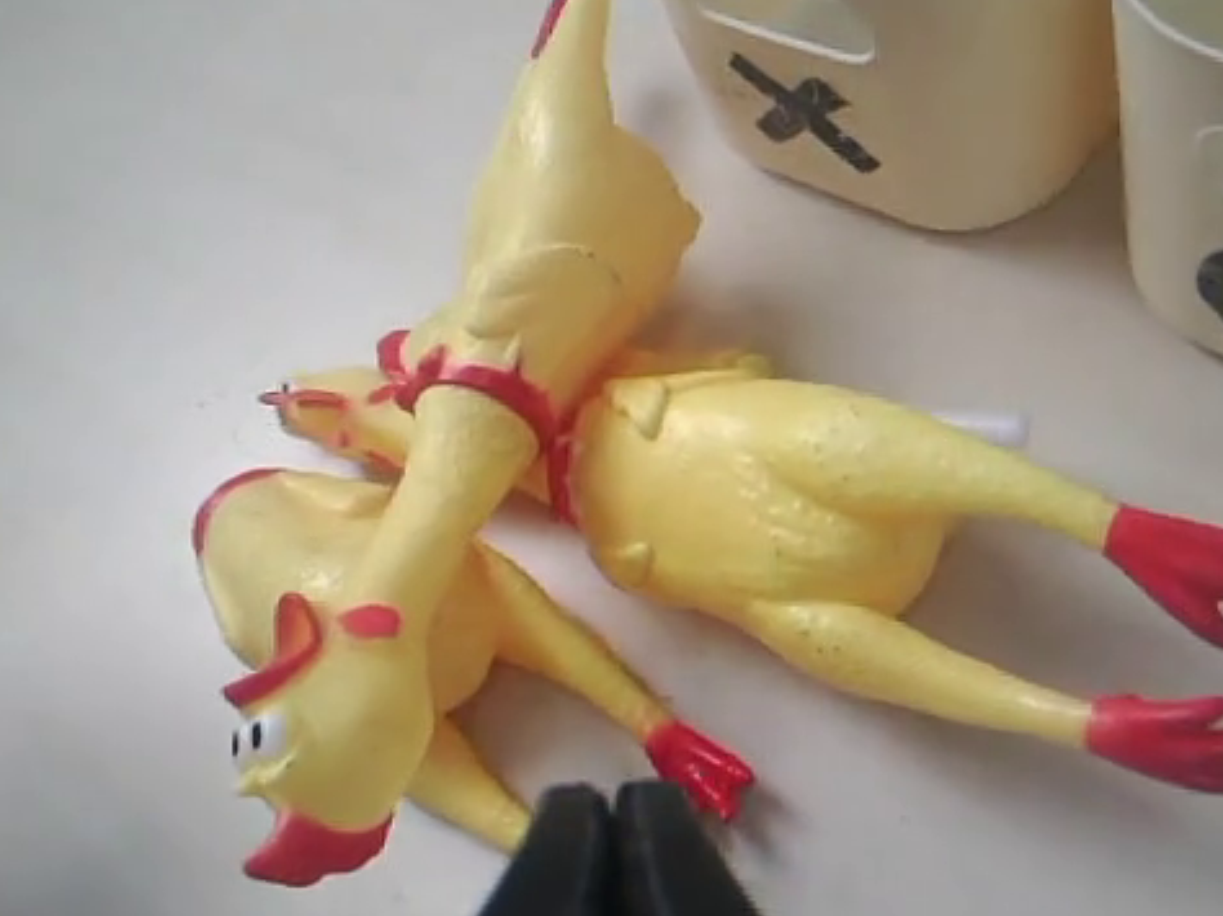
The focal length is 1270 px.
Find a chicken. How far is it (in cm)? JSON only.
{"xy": [734, 494], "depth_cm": 37.8}
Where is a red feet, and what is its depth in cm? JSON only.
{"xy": [1193, 566], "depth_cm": 30.3}
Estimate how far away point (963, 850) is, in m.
0.384
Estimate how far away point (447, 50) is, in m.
0.625
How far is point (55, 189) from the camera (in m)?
0.677
